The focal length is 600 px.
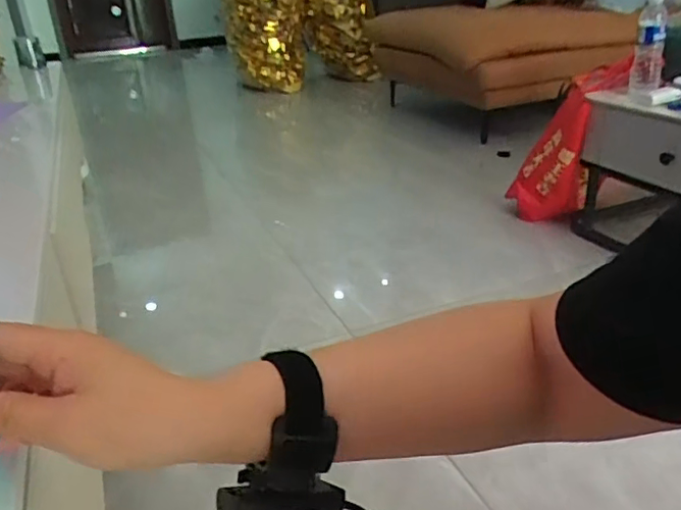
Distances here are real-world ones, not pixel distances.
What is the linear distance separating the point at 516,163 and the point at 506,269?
0.952 m

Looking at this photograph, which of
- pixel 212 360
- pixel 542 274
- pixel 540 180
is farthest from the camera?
pixel 540 180

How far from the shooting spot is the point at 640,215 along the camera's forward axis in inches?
65.03

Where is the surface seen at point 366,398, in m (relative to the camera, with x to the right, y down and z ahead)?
(0.015, 0.081, 0.335)

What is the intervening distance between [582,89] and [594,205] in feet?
1.018

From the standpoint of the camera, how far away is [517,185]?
1.657 meters

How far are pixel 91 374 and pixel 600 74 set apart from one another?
1.499 m

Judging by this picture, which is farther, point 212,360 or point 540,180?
point 540,180

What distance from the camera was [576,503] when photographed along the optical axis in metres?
0.813

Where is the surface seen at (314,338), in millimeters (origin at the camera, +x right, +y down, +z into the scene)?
(-53, 168, 1207)

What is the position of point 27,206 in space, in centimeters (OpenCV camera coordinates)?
(-84.6, -13.1, 160.6)

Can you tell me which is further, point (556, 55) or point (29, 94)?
point (556, 55)

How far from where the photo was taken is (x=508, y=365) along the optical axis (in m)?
0.351

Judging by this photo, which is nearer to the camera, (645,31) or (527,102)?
(645,31)

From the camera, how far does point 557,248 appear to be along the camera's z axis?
4.764 feet

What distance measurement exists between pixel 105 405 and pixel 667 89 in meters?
1.394

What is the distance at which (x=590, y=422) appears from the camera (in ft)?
1.147

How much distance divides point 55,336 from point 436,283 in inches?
45.75

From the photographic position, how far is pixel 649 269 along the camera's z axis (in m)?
0.327

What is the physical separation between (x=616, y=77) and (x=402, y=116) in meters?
0.985

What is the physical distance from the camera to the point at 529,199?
166.9cm

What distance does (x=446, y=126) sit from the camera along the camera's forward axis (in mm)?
2285

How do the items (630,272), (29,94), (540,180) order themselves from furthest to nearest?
1. (29,94)
2. (540,180)
3. (630,272)
